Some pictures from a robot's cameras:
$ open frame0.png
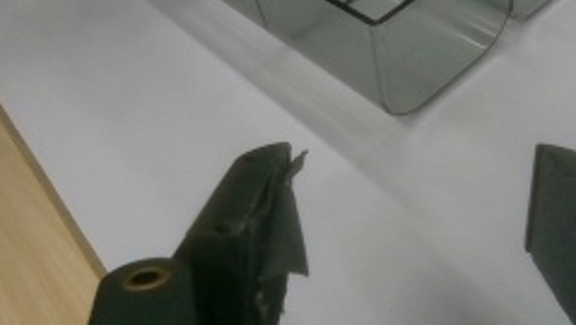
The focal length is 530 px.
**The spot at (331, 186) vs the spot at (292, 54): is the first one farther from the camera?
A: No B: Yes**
A: No

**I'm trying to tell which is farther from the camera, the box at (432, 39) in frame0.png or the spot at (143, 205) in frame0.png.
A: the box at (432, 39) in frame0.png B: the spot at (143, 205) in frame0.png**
B: the spot at (143, 205) in frame0.png

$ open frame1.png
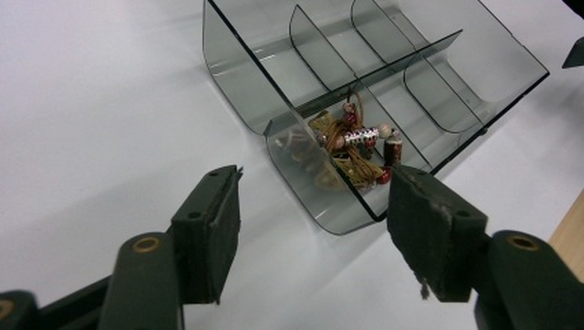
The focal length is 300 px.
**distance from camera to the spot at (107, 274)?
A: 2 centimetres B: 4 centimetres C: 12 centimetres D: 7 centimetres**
C: 12 centimetres

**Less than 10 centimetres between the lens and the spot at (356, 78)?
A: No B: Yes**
A: No

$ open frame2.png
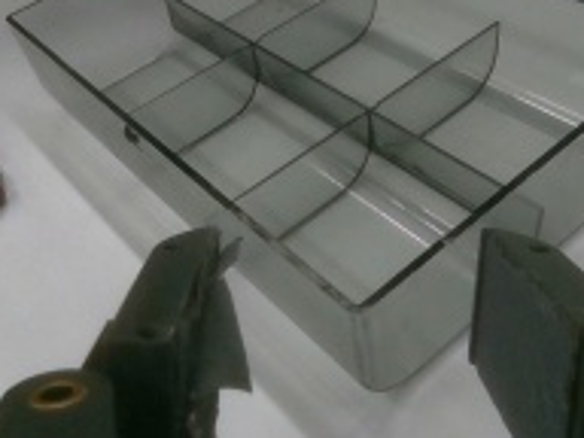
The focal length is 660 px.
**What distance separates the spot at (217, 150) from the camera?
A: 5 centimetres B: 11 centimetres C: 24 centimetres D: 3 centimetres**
C: 24 centimetres

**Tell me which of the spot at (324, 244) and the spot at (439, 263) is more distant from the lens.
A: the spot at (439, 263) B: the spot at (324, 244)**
B: the spot at (324, 244)

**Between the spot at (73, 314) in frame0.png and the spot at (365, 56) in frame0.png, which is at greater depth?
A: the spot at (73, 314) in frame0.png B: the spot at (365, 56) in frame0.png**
A: the spot at (73, 314) in frame0.png

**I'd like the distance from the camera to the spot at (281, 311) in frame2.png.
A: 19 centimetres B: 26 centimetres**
A: 19 centimetres

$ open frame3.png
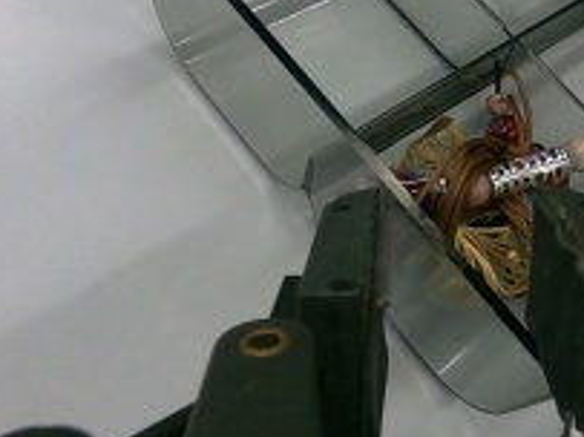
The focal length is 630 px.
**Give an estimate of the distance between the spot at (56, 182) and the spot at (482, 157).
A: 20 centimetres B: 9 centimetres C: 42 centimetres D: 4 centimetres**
B: 9 centimetres

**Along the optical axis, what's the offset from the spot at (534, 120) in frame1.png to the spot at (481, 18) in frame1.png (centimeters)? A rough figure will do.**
-4 centimetres

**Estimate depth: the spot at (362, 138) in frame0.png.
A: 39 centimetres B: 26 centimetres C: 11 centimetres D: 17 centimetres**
D: 17 centimetres

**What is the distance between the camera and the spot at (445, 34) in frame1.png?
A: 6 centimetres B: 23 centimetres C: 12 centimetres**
B: 23 centimetres

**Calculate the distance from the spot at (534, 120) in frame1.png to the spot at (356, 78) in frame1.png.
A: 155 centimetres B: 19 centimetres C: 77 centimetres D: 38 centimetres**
B: 19 centimetres

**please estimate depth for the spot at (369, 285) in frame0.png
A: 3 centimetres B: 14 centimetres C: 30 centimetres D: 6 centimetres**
B: 14 centimetres

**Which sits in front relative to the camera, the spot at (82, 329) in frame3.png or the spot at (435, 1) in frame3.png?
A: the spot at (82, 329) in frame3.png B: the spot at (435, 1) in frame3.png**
A: the spot at (82, 329) in frame3.png

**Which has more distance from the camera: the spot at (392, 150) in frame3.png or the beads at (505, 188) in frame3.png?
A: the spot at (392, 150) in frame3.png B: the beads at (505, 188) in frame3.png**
A: the spot at (392, 150) in frame3.png

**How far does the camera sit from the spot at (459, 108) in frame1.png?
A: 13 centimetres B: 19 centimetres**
B: 19 centimetres

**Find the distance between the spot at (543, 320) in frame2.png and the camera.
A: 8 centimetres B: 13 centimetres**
A: 8 centimetres

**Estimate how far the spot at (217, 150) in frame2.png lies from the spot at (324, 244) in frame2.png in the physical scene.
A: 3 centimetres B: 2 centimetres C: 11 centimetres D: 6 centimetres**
D: 6 centimetres

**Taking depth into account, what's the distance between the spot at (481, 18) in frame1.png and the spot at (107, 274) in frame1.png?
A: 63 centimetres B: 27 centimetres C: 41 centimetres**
B: 27 centimetres

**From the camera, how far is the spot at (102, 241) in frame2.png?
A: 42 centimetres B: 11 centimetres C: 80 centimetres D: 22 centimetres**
D: 22 centimetres

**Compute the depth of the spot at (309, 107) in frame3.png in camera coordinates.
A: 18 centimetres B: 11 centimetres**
B: 11 centimetres

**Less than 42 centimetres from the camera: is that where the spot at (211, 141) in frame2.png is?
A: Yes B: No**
A: Yes

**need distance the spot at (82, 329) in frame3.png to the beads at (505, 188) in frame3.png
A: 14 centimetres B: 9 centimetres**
B: 9 centimetres

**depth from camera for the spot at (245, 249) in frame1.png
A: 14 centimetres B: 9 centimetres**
A: 14 centimetres

